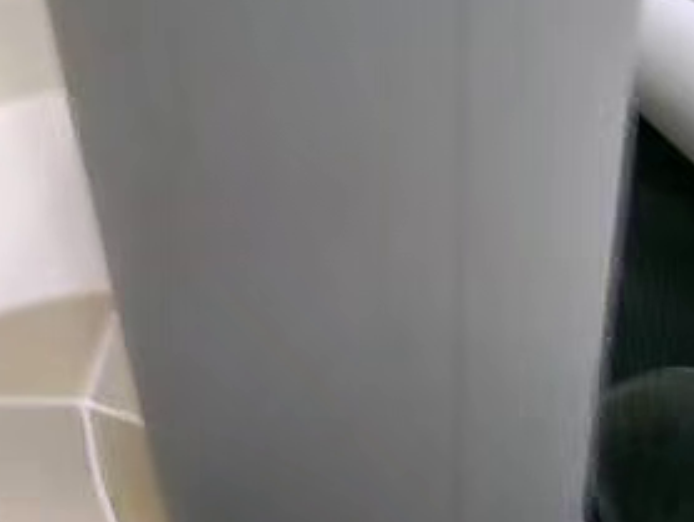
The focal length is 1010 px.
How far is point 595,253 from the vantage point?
0.226 feet

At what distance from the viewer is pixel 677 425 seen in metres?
0.087

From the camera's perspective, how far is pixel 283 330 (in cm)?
6.0

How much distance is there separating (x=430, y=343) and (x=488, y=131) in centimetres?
1.3

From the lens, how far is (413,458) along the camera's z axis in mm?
64

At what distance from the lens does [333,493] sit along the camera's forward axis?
0.065 m

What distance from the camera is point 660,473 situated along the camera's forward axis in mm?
86

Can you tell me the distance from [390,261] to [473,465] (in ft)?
0.051

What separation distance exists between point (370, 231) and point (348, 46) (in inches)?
0.40

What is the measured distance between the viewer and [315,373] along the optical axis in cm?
6.1

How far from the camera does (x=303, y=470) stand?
0.211 feet

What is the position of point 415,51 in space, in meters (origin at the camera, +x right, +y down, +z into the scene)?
(0.003, -0.011, 0.055)

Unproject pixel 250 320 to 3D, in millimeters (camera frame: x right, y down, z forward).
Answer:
(-6, 4, 61)

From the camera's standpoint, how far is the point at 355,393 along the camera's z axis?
2.42 inches

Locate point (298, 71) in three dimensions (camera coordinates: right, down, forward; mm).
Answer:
(-3, -10, 55)

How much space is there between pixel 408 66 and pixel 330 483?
27mm
